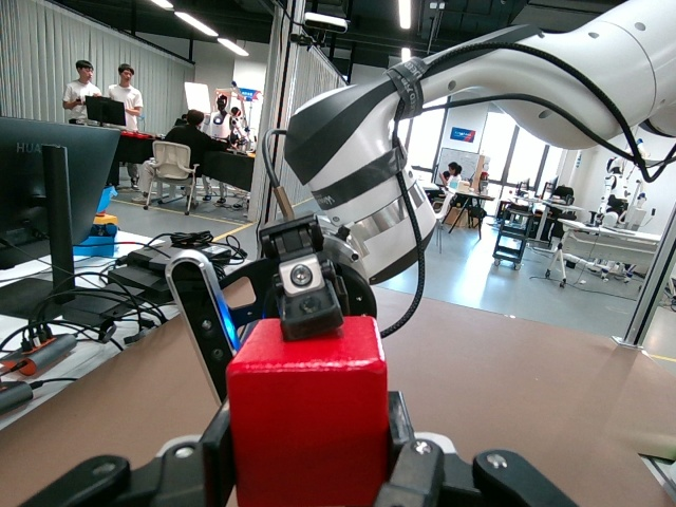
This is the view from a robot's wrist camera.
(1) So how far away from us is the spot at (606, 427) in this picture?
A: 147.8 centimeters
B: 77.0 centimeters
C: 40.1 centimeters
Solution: B
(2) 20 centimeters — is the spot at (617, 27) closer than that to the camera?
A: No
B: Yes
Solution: A
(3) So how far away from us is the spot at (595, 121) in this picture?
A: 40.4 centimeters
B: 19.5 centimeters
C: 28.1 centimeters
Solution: A
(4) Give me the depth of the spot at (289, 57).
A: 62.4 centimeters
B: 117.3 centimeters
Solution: B
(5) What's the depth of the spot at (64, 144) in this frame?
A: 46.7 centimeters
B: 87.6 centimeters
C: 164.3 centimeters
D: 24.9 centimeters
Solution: B
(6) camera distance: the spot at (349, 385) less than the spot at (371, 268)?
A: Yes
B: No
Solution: A
